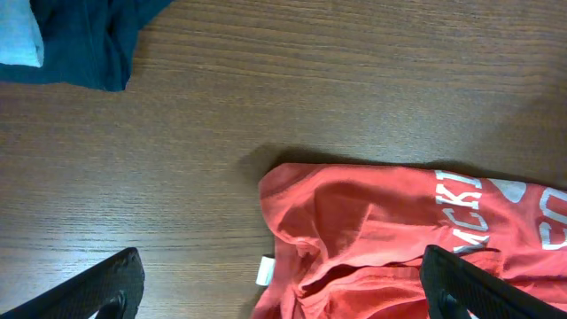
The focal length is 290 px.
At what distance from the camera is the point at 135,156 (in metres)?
0.236

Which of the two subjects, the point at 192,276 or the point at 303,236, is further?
the point at 192,276

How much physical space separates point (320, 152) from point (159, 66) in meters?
0.145

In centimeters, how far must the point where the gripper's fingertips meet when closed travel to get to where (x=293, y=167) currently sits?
15.4

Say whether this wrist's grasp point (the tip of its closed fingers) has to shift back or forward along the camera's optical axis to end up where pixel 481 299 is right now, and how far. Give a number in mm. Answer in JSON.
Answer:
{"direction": "back", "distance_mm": 28}

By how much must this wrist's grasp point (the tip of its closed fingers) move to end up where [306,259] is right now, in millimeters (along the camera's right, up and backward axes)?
(20, -52, -154)

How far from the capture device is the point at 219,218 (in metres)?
0.262

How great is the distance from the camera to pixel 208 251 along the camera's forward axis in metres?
0.272

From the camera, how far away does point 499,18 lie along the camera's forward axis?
0.230 metres

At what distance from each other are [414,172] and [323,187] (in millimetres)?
86

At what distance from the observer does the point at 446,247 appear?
26.6 centimetres

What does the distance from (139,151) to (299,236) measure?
14.8 cm

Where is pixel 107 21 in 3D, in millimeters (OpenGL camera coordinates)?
(-111, 87, -179)

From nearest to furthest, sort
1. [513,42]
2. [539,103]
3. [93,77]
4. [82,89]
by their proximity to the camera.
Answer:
[93,77] → [82,89] → [513,42] → [539,103]

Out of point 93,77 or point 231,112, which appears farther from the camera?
point 231,112

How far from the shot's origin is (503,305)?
0.061 metres

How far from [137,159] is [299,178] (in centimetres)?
13.5

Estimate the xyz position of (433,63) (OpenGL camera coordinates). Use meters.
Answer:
(0.123, 0.080, -0.236)

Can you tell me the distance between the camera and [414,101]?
9.63 inches

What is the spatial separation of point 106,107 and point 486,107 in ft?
1.047

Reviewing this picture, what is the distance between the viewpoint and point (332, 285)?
26.0 cm

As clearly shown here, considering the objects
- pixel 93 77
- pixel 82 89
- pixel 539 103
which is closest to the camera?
pixel 93 77

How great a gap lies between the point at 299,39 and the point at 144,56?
0.383 ft

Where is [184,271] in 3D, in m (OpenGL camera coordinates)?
(-0.097, -0.107, -0.276)

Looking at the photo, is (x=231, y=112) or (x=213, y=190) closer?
(x=231, y=112)

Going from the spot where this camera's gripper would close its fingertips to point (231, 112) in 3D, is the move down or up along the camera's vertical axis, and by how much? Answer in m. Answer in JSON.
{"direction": "up", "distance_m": 0.073}

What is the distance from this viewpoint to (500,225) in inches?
10.61
